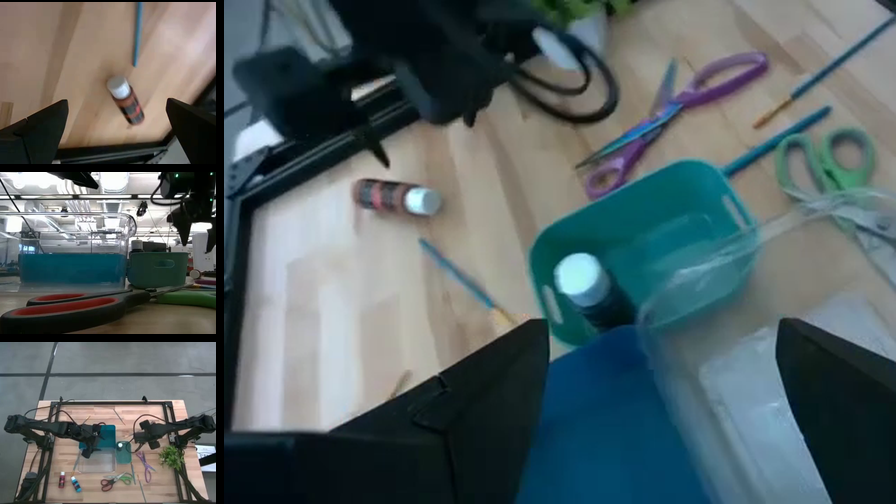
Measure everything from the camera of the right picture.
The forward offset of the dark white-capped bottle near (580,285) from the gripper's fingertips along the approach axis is 5.7 in.
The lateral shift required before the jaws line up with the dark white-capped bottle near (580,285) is 1.4 in to the left.
